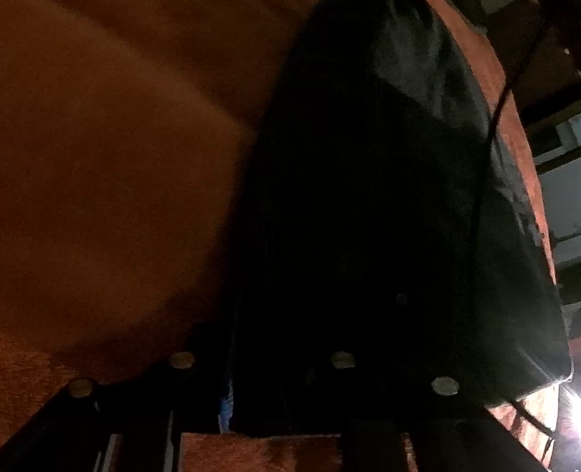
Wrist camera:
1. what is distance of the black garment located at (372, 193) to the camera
Approximately 15 centimetres.
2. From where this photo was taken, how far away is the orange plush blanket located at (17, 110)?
Approximately 9 centimetres.
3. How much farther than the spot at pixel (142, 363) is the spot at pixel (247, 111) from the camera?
Approximately 5 centimetres.
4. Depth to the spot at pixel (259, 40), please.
Approximately 17 centimetres.
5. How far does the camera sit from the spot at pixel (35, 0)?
Approximately 9 centimetres.
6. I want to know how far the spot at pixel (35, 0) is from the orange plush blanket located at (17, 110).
Approximately 7 centimetres.
